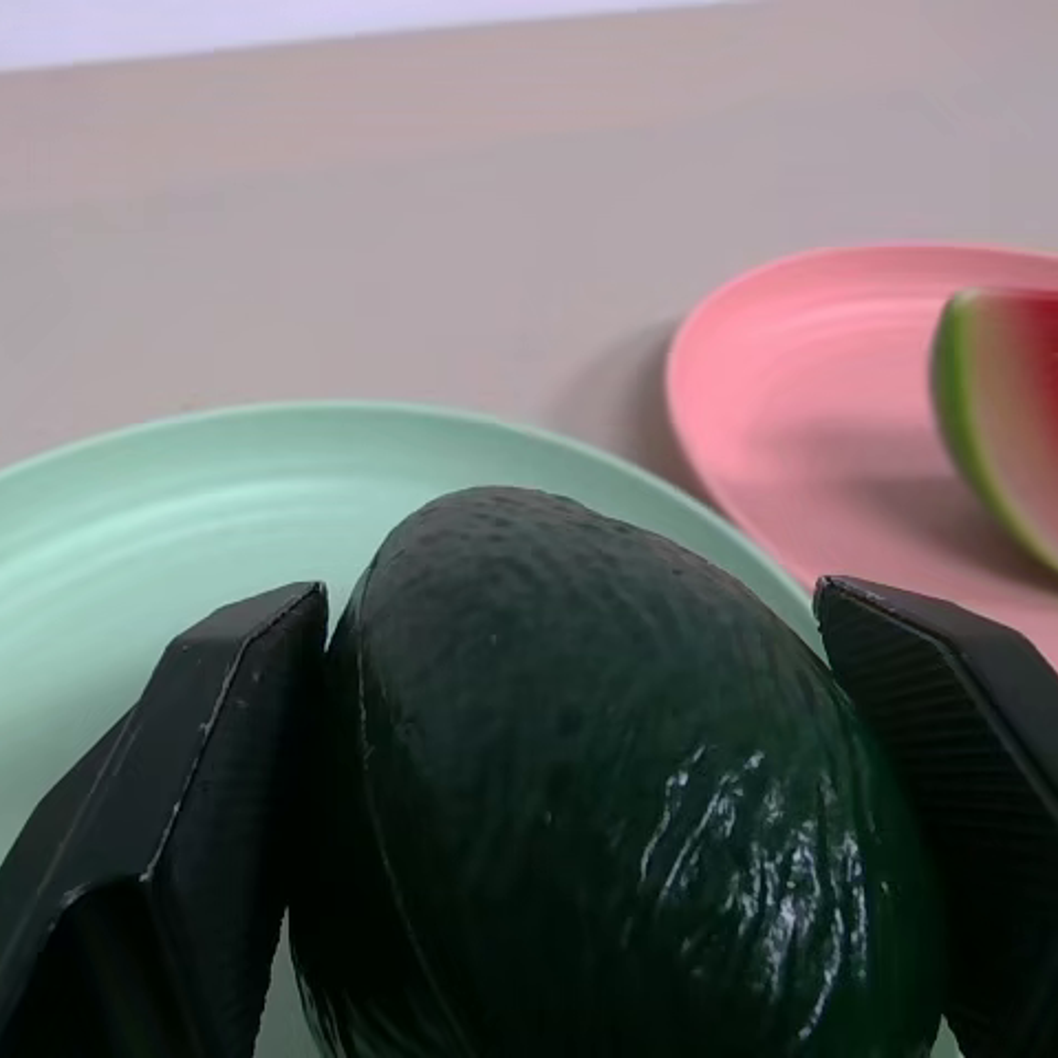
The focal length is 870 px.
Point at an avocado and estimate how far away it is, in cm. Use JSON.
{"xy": [611, 827], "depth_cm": 6.1}
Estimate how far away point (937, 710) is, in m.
0.074
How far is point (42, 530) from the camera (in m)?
0.182
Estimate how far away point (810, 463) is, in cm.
21.0
